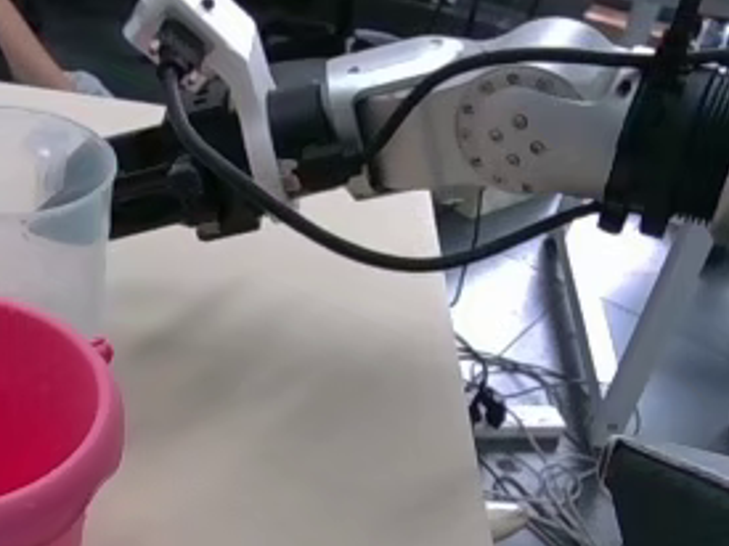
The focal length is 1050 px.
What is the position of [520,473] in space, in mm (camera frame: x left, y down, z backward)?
(-207, 271, -1414)

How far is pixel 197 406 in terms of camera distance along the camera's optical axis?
1.317 ft

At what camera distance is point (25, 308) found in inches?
11.90

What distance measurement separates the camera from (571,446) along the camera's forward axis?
1.482 meters

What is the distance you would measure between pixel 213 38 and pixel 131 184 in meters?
0.066

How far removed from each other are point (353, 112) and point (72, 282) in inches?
5.01

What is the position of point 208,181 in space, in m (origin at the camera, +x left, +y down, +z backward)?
(0.062, -0.035, -0.408)

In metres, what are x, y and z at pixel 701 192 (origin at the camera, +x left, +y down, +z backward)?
(-0.121, -0.028, -0.400)

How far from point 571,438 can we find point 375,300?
1070 millimetres

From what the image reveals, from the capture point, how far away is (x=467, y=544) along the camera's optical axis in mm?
370

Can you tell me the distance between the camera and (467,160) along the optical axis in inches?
16.60

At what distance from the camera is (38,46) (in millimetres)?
1109

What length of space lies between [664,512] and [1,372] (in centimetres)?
25.3

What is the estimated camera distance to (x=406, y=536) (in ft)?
1.207

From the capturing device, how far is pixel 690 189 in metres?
0.401

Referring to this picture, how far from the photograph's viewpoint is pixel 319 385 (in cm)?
42.4

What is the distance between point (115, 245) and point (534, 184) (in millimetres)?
197

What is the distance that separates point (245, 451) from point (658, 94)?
198mm
